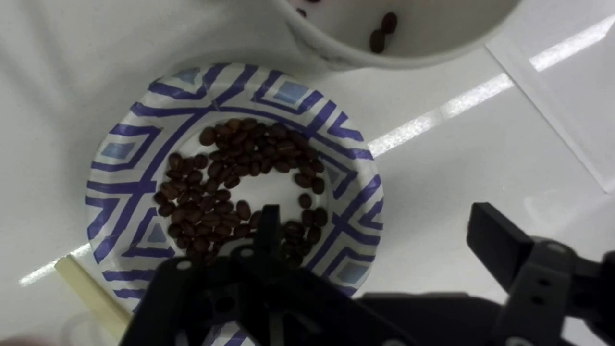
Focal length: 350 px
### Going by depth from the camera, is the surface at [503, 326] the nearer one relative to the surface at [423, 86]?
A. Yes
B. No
A.

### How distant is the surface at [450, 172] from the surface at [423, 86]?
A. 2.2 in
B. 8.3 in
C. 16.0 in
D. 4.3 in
A.

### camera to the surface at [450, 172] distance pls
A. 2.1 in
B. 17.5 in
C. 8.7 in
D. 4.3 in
C.

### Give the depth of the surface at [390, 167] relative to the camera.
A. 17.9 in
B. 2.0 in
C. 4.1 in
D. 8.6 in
D.

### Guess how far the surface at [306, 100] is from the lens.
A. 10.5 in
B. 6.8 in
B.

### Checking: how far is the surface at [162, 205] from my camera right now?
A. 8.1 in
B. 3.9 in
A.

